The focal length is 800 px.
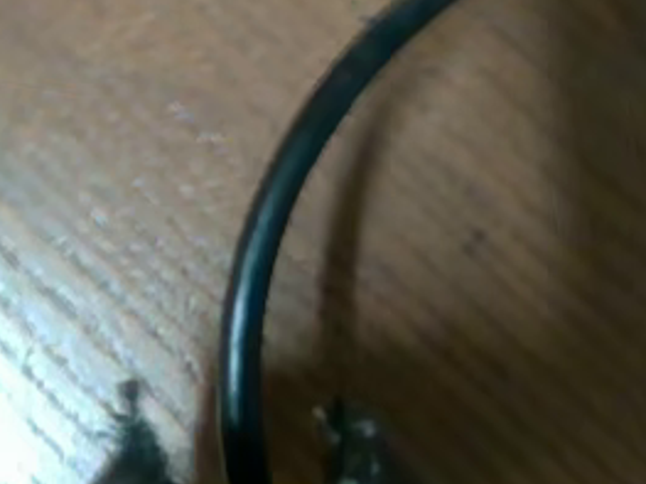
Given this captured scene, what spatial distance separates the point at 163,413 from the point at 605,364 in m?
0.06

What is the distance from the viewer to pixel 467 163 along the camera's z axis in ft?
0.38

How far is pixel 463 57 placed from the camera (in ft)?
0.38

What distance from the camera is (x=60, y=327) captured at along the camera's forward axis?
0.358ft

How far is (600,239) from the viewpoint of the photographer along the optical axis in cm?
11.7

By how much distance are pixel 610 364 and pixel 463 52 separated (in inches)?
1.89

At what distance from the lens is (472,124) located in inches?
4.55

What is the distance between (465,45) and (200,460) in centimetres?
6.9

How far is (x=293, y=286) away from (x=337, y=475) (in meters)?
0.03

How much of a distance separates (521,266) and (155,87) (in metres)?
0.06

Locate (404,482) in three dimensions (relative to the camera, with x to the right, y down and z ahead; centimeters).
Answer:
(1.1, 3.3, 11.3)

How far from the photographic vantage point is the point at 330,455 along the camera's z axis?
0.11 metres

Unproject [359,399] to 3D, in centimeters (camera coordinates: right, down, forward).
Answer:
(0.5, 2.2, 11.3)

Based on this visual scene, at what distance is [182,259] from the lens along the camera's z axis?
11.1 cm

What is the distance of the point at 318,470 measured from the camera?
112mm

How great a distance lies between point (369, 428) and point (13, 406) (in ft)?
0.16

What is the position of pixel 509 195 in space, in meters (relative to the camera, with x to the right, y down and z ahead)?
(0.026, -0.007, 0.116)

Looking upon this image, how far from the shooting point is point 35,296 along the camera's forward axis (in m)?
0.11
